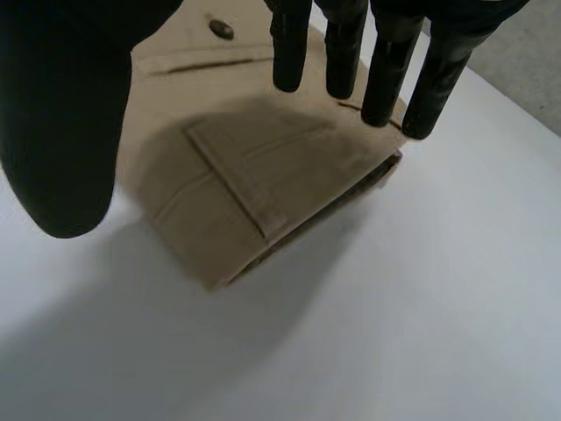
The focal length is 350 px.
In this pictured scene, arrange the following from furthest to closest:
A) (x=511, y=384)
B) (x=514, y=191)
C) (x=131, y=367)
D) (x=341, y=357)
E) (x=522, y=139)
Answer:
(x=522, y=139), (x=514, y=191), (x=511, y=384), (x=341, y=357), (x=131, y=367)

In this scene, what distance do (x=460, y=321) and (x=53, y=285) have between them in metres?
0.205

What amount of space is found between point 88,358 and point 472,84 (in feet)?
2.018

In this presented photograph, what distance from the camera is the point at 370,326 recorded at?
0.170m

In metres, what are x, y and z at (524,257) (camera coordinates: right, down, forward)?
(0.198, 0.040, 0.274)

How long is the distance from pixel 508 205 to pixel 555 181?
0.162 metres

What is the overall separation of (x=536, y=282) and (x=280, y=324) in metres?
0.222

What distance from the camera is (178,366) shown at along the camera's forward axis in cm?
12.3

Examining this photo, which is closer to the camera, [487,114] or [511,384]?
[511,384]

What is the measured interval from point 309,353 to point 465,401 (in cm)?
8.6

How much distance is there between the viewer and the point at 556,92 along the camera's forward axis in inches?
21.74

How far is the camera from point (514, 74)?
0.573 m

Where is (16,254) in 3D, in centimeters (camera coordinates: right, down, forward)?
(-9.5, 1.7, 12.4)

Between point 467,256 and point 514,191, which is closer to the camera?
point 467,256

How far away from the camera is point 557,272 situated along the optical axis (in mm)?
282

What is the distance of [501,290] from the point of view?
0.233 meters

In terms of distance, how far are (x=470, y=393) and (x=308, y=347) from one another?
0.091 metres

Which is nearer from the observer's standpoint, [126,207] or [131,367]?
[131,367]

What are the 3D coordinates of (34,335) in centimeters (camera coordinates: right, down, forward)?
(-7.9, 4.2, 11.2)

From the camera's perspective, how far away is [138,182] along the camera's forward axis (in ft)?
0.505

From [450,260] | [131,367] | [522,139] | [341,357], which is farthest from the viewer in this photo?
[522,139]

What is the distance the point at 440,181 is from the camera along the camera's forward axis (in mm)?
291

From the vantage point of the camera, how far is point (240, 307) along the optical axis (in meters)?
0.148
